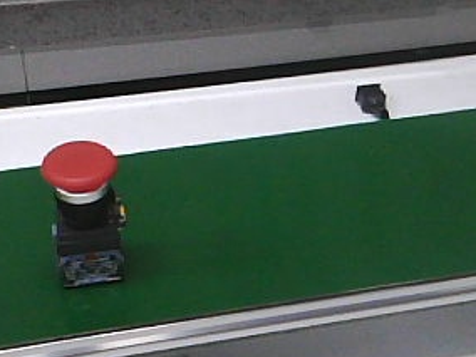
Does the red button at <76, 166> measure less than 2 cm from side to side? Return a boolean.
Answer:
False
